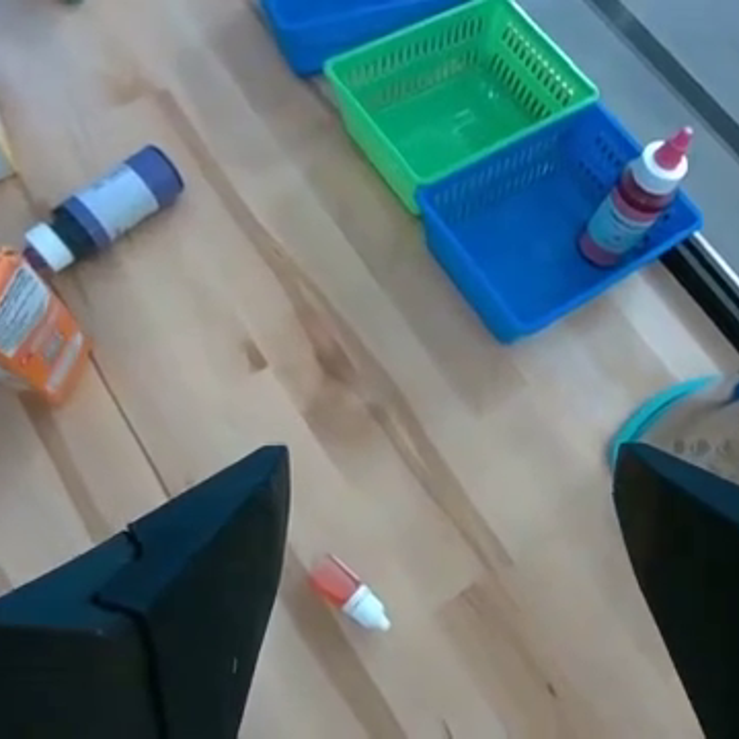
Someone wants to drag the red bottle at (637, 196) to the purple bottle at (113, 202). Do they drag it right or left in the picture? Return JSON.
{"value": "left"}
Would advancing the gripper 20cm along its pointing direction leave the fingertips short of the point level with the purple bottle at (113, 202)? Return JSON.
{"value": true}
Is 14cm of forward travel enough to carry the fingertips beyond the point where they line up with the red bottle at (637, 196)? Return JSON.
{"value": false}
